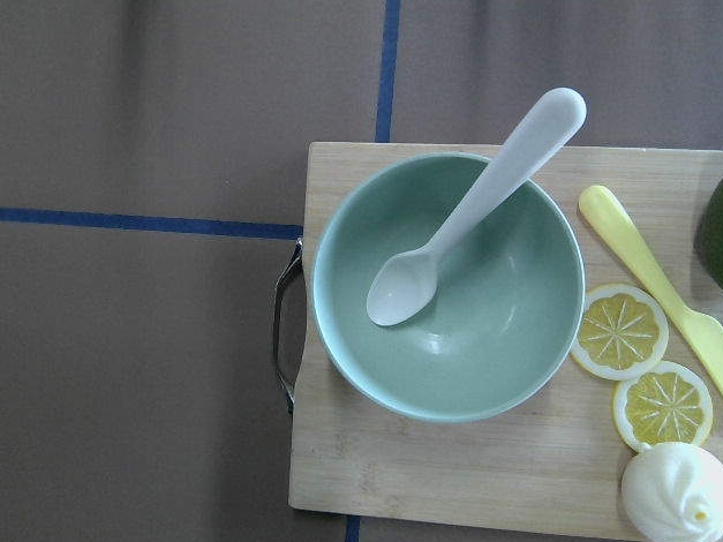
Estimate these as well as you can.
- Which object lies further away from the lens, the mint bowl at column 449, row 286 or the white spoon at column 475, row 212?
- The mint bowl
- Which object lies further away from the lens, pixel column 483, row 270 or pixel column 143, row 55?
- Pixel column 143, row 55
- Which object lies further away from the lens, pixel column 529, row 219 or the board at column 452, row 477?
- The board at column 452, row 477
- Distance of pixel column 333, row 165 from the lens?
- 34.9 centimetres
- distance the mint bowl at column 449, row 286 and pixel column 408, row 38
- 17.4 centimetres
